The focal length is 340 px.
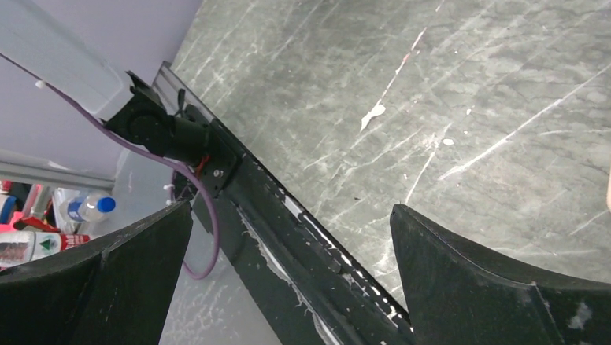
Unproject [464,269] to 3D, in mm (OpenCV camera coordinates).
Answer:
(37, 23, 81)

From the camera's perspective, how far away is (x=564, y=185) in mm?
228

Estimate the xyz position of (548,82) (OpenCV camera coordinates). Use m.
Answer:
(0.176, -0.065, 0.246)

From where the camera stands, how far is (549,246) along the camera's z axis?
227 millimetres

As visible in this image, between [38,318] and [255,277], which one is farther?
[255,277]

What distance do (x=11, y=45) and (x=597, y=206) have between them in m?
0.50

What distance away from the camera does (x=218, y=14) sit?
23.79 inches

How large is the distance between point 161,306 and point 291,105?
332mm

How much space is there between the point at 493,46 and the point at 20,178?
79.5 cm

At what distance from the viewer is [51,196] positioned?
111.1 centimetres

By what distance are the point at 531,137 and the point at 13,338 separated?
11.40 inches

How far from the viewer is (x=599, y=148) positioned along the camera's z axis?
0.22m

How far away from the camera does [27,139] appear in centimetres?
63.7

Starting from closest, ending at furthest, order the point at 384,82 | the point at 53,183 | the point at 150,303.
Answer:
the point at 150,303, the point at 384,82, the point at 53,183

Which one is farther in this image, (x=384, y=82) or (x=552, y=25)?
(x=384, y=82)

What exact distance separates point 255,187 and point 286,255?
0.10 metres

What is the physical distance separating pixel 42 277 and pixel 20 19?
36.6 cm

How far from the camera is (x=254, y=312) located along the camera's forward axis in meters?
0.39

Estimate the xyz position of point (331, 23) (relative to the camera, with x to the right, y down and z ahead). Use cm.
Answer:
(3.1, -18.1, 40.9)

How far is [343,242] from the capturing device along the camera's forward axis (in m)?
0.33

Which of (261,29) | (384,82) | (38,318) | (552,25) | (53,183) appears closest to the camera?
(38,318)

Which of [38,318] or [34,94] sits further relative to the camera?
[34,94]

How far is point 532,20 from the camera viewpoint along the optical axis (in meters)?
0.26
